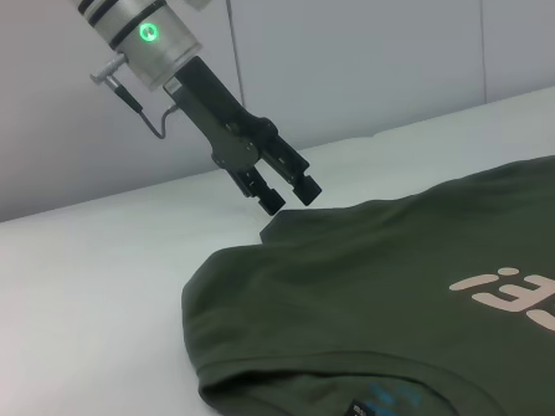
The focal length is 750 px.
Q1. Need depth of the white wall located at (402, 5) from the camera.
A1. About 101.4 cm.

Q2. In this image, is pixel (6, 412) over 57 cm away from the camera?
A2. Nope.

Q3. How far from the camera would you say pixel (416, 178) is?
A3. About 75.8 cm.

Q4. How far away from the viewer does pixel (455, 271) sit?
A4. About 50.4 cm.

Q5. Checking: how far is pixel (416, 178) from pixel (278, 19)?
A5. About 30.9 cm.

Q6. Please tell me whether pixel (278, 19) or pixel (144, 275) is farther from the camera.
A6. Pixel (278, 19).

